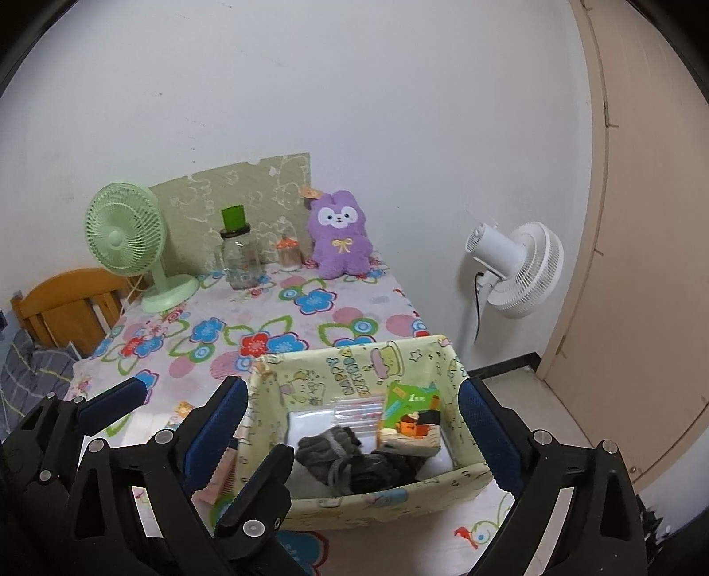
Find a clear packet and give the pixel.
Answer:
(355, 406)

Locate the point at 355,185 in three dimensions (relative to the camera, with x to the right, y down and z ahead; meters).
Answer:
(0.007, -0.305, 0.662)

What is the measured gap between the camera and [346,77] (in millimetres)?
503

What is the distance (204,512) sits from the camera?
0.620ft

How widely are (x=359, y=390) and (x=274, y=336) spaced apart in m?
0.215

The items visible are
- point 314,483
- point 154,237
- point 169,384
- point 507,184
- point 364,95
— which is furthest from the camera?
point 507,184

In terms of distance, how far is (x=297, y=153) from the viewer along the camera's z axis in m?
0.595

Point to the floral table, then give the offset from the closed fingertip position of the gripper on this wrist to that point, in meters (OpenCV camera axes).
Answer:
(310, 306), offset (-0.081, -0.031, 0.392)

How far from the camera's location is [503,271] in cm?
65.1

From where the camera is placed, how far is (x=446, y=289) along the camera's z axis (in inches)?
34.42

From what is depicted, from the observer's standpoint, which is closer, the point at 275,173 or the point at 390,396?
the point at 390,396

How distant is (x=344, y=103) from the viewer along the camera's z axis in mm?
543

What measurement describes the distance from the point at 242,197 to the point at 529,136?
35.57 inches

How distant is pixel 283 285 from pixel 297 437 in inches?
15.53

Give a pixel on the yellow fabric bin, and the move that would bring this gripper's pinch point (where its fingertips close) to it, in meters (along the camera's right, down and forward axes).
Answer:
[390,492], offset (0.023, 0.083, 0.013)

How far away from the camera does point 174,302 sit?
0.557m

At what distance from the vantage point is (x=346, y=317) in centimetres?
48.5

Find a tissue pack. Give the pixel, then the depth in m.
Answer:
(410, 421), 0.233 m

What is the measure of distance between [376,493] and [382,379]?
147 millimetres

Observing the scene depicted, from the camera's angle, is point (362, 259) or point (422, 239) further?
point (422, 239)

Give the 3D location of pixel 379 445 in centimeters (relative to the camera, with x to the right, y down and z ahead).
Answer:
(2.4, 12.6, 21.8)
